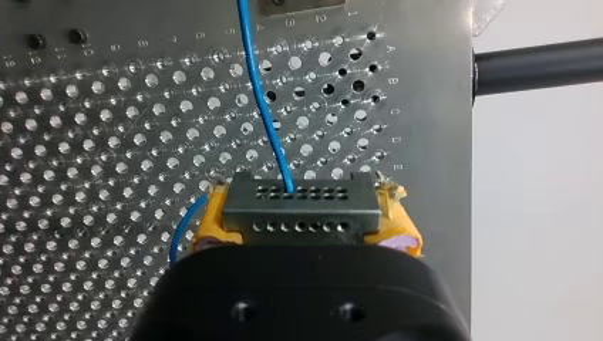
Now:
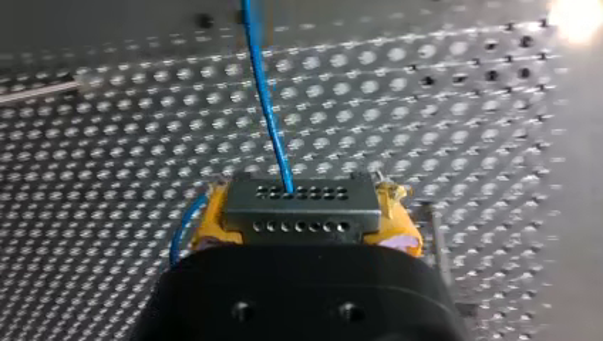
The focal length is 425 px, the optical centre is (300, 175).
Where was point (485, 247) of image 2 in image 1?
hidden
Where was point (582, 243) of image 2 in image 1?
[432, 245]
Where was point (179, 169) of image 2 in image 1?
[28, 199]
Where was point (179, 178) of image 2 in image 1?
[30, 208]
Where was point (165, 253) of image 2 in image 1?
[27, 289]
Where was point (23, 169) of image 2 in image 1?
out of view
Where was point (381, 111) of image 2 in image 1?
[228, 128]
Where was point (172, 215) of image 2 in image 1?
[28, 248]
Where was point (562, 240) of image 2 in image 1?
hidden
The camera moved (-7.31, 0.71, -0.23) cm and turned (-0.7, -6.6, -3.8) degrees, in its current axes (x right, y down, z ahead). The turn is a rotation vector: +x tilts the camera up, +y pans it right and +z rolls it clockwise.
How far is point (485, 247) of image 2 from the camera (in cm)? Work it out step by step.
Match in image 1: hidden, so can't triangulate
Estimated depth ≈ 33.0 cm
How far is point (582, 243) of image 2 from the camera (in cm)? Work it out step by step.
Match in image 1: (432, 245)
Lens distortion: small
With the camera's turn undone = (432, 245) rotated by (0.7, 6.6, 3.8) degrees = (482, 253)
Disparity in x = 482 − 582 = -100 px
Pixels from centre = 482 − 300 = 182 px
Depth = (focal length × move right − pixels from centre × move ahead) ÷ disparity = (425 × (-7.31) − 182 × (-0.23)) ÷ (-100) = (-3106.75 − (-41.86)) ÷ (-100) = -3064.89 ÷ (-100) = 30.6 cm
